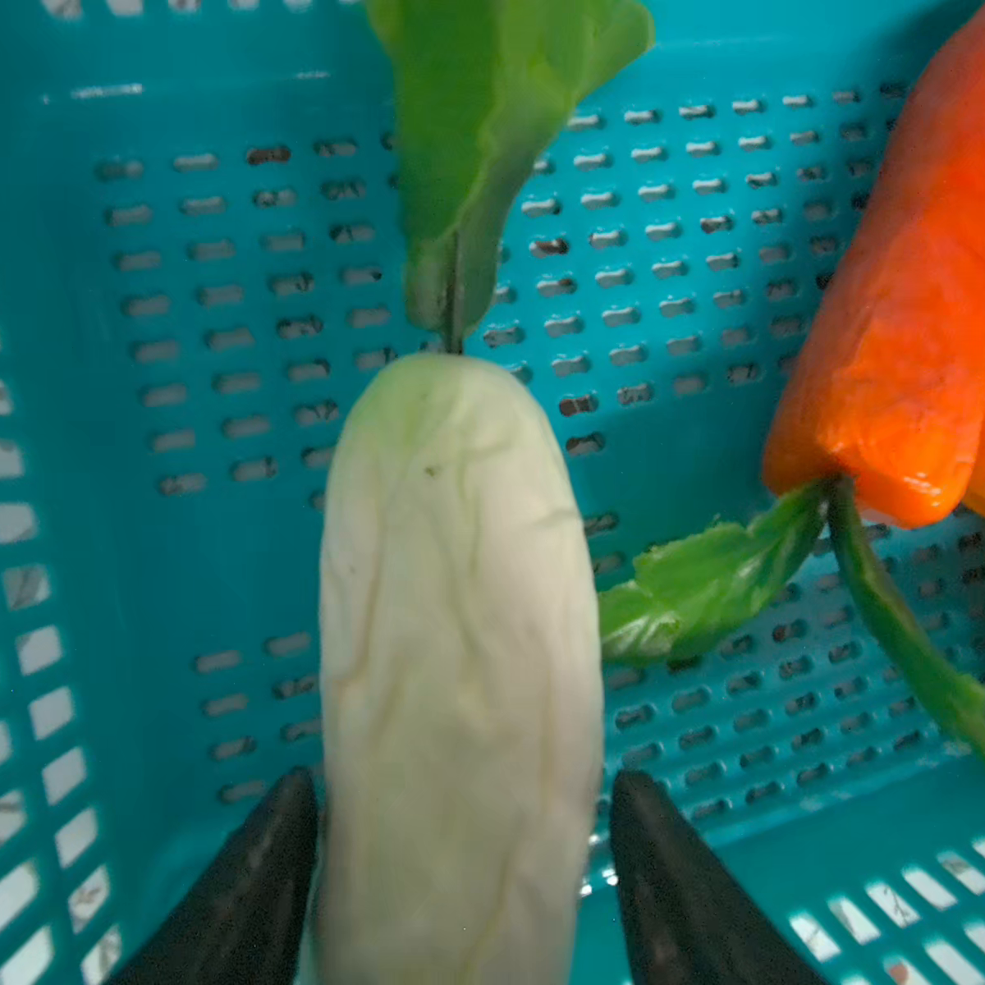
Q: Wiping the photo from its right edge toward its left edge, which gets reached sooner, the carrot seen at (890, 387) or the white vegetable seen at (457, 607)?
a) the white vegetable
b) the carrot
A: b
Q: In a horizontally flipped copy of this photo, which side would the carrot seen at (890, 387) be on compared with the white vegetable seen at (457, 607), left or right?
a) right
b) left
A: b
